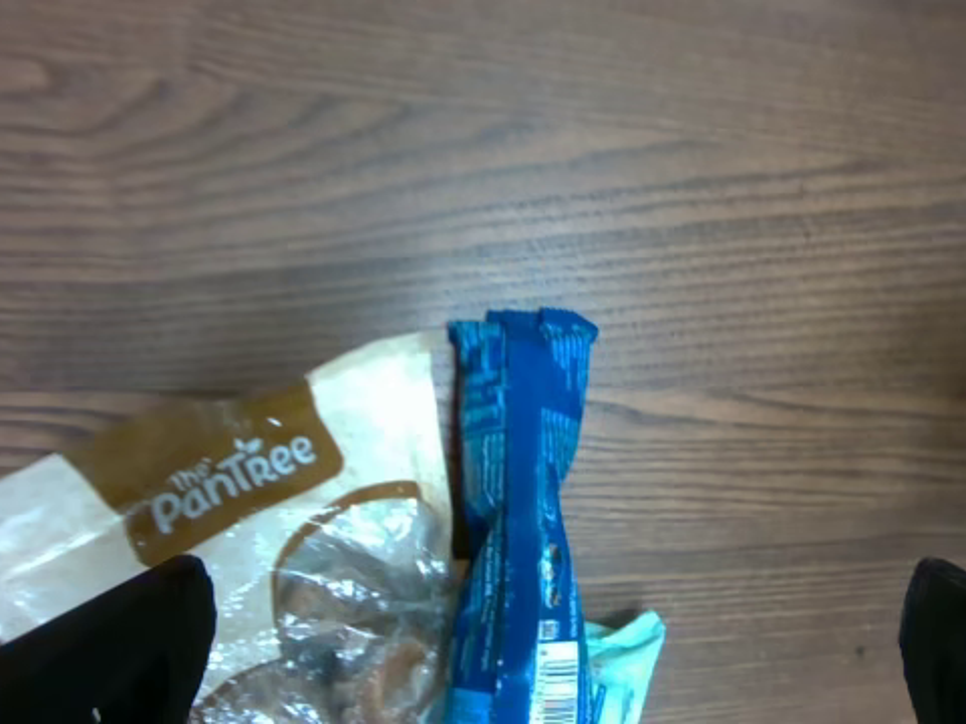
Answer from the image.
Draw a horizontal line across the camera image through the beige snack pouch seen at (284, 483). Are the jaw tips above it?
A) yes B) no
B) no
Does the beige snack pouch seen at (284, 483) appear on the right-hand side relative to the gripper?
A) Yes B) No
B) No
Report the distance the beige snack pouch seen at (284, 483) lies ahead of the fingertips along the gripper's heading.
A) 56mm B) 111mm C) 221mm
B) 111mm
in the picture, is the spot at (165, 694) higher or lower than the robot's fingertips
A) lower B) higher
A) lower
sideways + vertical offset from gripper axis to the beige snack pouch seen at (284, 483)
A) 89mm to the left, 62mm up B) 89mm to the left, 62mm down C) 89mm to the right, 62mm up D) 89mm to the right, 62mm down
B) 89mm to the left, 62mm down
